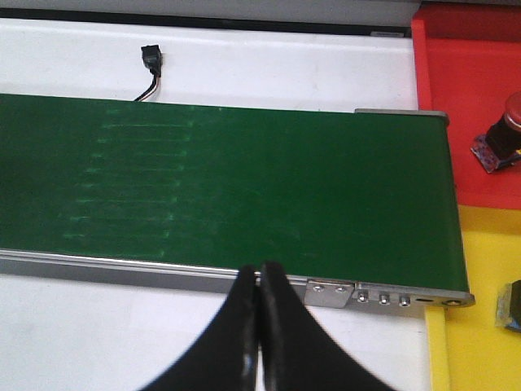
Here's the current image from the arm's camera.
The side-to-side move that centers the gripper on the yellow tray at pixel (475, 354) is 0.165 m right.
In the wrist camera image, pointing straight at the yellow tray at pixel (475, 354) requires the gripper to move down.
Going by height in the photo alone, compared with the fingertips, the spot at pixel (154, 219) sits higher.
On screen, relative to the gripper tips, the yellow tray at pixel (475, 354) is lower.
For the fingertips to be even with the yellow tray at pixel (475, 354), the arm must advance 0.153 m.
